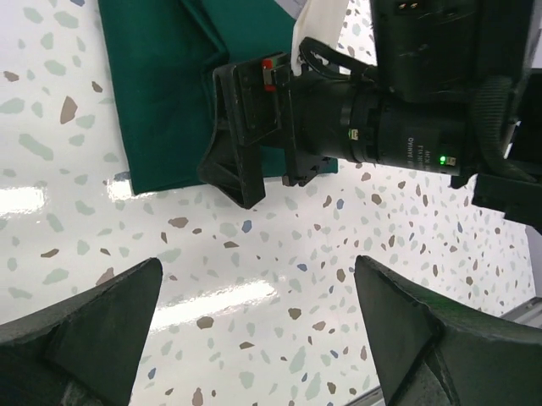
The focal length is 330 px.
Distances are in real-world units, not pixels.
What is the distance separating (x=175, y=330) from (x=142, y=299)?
0.248 metres

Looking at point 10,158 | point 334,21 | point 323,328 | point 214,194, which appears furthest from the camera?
point 323,328

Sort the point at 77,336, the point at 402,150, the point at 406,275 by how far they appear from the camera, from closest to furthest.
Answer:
1. the point at 77,336
2. the point at 402,150
3. the point at 406,275

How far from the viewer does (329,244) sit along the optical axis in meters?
0.449

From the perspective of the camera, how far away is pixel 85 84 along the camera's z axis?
0.321 meters

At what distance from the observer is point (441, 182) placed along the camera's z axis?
0.576m

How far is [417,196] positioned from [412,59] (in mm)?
424

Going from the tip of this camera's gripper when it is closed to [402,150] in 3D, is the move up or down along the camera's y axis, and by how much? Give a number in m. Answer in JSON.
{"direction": "up", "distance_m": 0.058}

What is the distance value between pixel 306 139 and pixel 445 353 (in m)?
0.185

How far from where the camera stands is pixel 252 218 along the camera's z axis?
39.8 centimetres

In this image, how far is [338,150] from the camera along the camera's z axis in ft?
0.747

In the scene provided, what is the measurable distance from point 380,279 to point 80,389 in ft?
0.309

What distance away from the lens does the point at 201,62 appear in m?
0.350

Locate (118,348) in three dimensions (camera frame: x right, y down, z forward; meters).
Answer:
(-0.051, 0.046, 0.105)

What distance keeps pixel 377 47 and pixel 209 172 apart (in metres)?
0.171

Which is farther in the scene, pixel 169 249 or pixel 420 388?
pixel 169 249

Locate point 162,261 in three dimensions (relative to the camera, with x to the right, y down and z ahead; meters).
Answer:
(-0.120, 0.059, 0.345)

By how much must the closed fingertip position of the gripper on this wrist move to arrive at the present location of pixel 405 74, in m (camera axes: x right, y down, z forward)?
(0.072, -0.090, 0.015)

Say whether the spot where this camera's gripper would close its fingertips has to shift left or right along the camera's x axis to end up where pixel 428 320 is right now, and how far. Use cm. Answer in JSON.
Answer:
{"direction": "right", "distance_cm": 4.6}

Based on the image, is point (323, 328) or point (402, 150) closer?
point (402, 150)

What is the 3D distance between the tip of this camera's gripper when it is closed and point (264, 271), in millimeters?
259

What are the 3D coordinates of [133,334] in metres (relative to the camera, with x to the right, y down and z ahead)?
(-0.051, 0.046, 0.116)

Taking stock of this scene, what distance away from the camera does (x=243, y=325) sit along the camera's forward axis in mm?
383

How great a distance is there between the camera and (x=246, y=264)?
1.282 ft

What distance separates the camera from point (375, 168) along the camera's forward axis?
19.74 inches

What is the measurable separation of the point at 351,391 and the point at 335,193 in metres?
0.274

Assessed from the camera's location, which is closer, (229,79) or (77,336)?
(77,336)
